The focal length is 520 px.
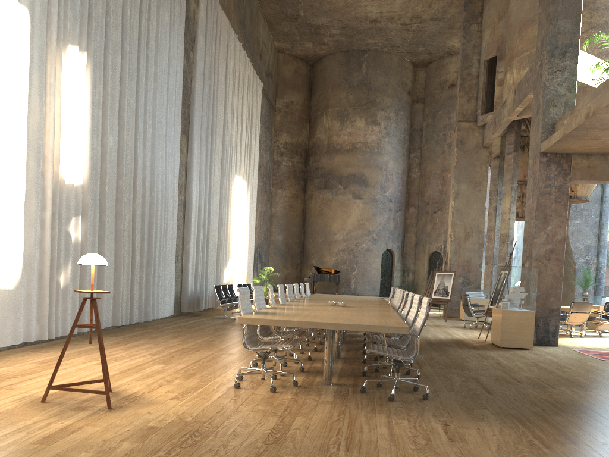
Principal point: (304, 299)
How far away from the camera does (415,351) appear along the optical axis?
513 centimetres

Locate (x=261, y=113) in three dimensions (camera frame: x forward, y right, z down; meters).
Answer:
(21.73, -1.77, -7.72)

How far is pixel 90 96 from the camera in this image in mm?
8285

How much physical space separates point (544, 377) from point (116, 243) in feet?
24.2

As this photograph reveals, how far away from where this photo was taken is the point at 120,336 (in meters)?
8.84

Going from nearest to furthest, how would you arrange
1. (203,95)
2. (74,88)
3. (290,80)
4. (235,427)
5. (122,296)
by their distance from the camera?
(235,427) → (74,88) → (122,296) → (203,95) → (290,80)

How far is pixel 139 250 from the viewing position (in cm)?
1038

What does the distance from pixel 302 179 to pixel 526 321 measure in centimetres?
1790

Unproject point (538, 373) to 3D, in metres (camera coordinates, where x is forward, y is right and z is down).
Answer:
(7.12, 3.19, 1.02)

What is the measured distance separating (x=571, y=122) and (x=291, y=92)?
60.0 ft

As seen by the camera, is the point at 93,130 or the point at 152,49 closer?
the point at 93,130

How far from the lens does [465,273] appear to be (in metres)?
17.4

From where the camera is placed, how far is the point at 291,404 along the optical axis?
4.79 meters

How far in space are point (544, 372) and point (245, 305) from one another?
4.41 metres

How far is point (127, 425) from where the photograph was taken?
390 cm

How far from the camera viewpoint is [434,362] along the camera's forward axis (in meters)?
7.72

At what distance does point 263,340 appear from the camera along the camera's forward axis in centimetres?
613

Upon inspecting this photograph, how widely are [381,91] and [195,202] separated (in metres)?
14.1

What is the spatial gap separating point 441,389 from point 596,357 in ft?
15.7

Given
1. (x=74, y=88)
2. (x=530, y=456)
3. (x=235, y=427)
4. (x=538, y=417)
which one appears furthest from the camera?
(x=74, y=88)

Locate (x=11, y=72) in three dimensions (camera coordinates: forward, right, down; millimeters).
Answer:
(6505, -3645, -2823)

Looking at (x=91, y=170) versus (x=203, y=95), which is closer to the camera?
(x=91, y=170)

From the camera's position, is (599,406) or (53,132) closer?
(599,406)
